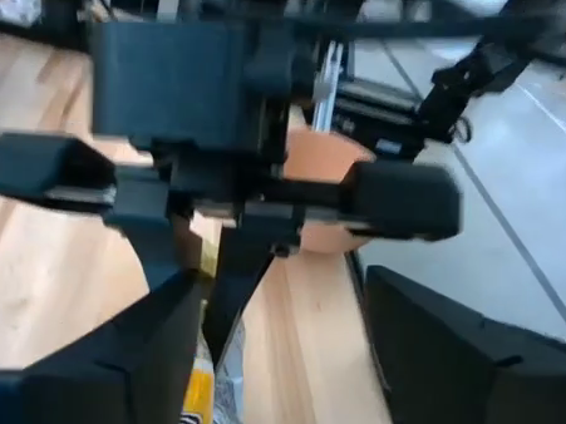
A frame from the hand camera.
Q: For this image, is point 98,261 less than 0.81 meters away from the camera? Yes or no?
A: Yes.
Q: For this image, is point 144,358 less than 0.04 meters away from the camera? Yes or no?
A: No.
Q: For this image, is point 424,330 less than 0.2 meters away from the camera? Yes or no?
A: Yes.
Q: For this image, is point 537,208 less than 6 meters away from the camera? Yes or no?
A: Yes.
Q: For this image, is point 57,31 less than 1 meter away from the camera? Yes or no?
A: Yes.
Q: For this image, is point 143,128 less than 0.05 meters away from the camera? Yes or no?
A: No.
